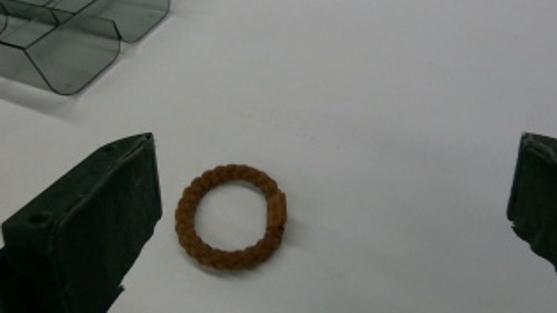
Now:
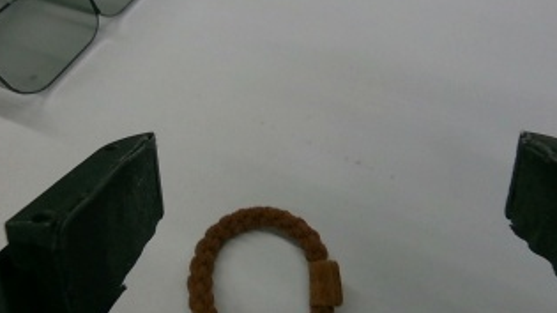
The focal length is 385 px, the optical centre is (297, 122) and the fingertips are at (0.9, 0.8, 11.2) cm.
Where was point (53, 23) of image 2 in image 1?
[85, 48]
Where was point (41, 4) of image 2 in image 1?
[76, 33]
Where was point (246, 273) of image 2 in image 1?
[220, 212]
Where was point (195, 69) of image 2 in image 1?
[192, 79]
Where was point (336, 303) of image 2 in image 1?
[282, 222]
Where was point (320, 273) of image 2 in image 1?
[274, 205]
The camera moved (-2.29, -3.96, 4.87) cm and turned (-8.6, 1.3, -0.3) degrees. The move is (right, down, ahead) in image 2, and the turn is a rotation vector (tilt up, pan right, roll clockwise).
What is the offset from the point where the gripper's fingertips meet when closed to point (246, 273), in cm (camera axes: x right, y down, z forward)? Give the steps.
In image 1: (220, 212)
Lens distortion: small
Without the rotation = (220, 212) rotated by (8.6, -1.3, 0.3) degrees = (212, 153)
Parallax in y = 153 - 273 = -120 px
Pixels from centre = 153 - 122 = 31 px
Depth = (focal length * move down - pixels from centre * move ahead) / parallax = (385 * (-3.96) - 31 * 4.87) / (-120) = (-1524.6 - 150.97) / (-120) = -1675.57 / (-120) = 14.0 cm
Right of the camera = (x - centre x) * depth / focal length = (246 - 297) * 14.0 / 385 = -1.9 cm
Down from the camera = (y - centre y) * depth / focal length = (273 - 122) * 14.0 / 385 = 5.5 cm
Offset = (right, down, depth) - fingertips = (-1.9, 5.5, 14.0) - (0.9, 0.8, 11.2) = (-2.8, 4.7, 2.8) cm
Between the fingers? no
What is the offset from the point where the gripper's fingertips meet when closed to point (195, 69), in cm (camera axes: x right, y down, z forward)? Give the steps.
In image 1: (192, 79)
Lens distortion: small
Without the rotation = (192, 79) rotated by (8.6, -1.3, 0.3) degrees = (180, 18)
Parallax in y = 18 - 69 = -51 px
Pixels from centre = 18 - 122 = -104 px
Depth = (focal length * move down - pixels from centre * move ahead) / parallax = (385 * (-3.96) - (-104) * 4.87) / (-51) = (-1524.6 - (-506.48)) / (-51) = -1018.12 / (-51) = 20.0 cm
Right of the camera = (x - centre x) * depth / focal length = (195 - 297) * 20.0 / 385 = -5.3 cm
Down from the camera = (y - centre y) * depth / focal length = (69 - 122) * 20.0 / 385 = -2.8 cm
Offset = (right, down, depth) - fingertips = (-5.3, -2.8, 20.0) - (0.9, 0.8, 11.2) = (-6.2, -3.6, 8.8) cm
Between the fingers? no
